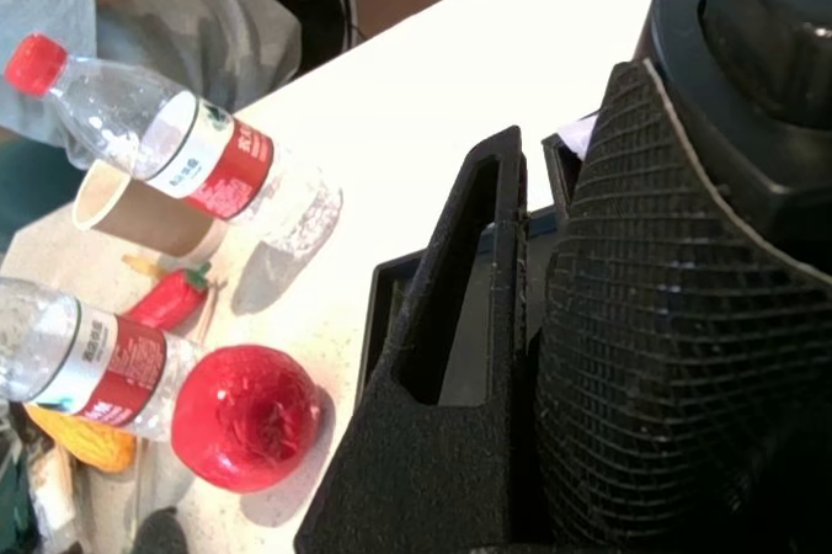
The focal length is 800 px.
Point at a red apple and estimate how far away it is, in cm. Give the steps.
Position in the image: (244, 417)
Opposite edges: (220, 488), (273, 349)
Apparent size = √((273 − 220)² + (488 − 349)²) = 149 px
Physical size ≈ 7.7 cm
Depth = focal length × physical size / apparent size = 800 × 7.7 / 149 = 41.3 cm
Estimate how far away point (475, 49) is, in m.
0.543
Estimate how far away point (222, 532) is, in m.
0.480
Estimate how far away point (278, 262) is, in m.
0.579
